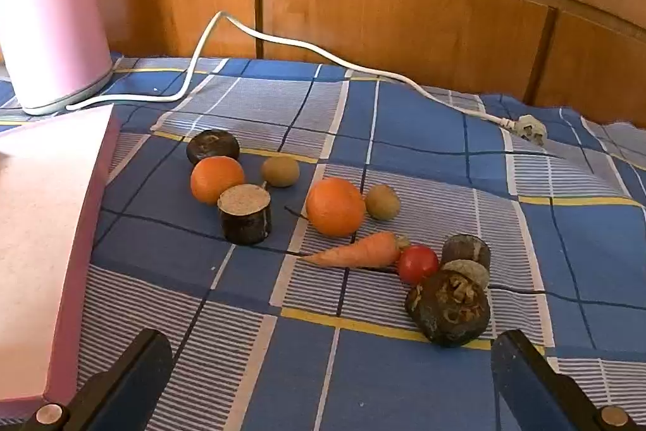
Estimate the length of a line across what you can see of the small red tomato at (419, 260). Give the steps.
Physical size ≈ 2.6 cm
Edges: (398, 275), (433, 251)
Apparent size = sqrt((433 - 398)^2 + (275 - 251)^2) = 42 px
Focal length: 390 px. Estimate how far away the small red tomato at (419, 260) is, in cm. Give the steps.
Depth = focal length * physical size / apparent size = 390 * 2.6 / 42 = 24.1 cm
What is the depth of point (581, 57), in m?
0.418
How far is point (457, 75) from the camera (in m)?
0.480
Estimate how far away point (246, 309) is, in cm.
21.3
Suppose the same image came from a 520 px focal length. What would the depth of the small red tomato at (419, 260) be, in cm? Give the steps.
Depth = focal length * physical size / apparent size = 520 * 2.6 / 42 = 32.2 cm
